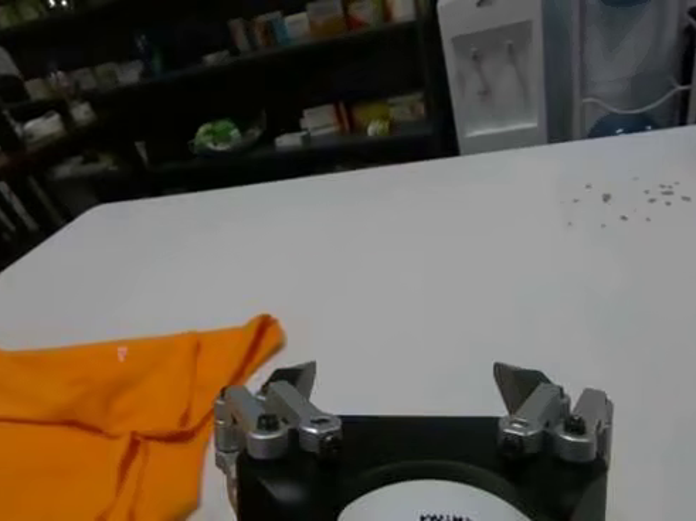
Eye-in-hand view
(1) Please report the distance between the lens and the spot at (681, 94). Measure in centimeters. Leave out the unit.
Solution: 135.4
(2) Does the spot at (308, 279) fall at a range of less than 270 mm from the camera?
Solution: No.
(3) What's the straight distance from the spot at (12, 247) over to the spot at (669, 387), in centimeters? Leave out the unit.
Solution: 345.8
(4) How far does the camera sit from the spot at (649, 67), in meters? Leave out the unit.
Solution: 1.569
